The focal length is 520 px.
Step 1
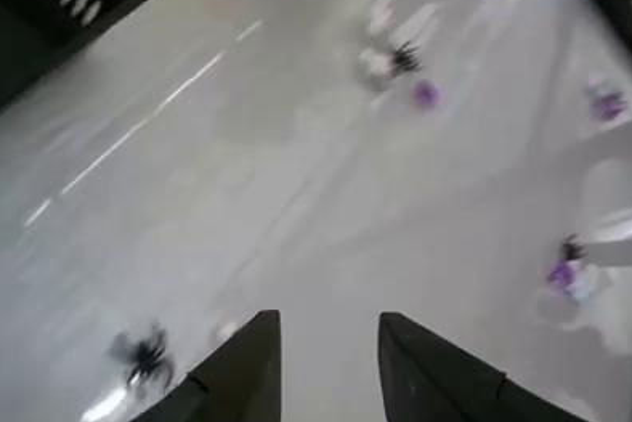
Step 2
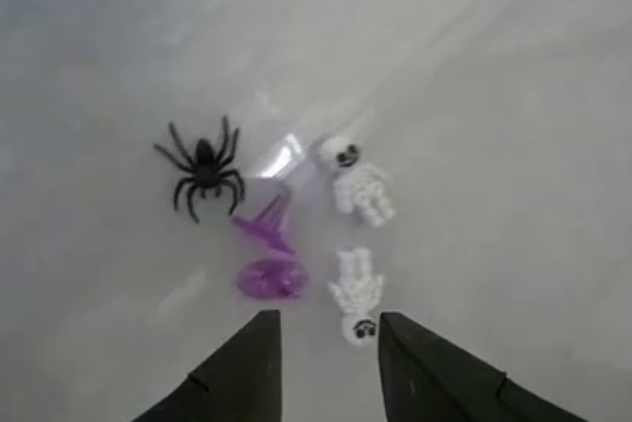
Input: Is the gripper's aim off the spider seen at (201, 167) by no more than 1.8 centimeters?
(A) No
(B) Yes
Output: (A)
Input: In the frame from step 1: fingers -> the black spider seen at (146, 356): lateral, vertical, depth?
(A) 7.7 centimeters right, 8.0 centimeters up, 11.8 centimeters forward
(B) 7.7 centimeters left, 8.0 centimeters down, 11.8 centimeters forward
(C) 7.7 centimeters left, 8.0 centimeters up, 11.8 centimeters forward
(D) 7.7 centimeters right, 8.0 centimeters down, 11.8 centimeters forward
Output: (B)
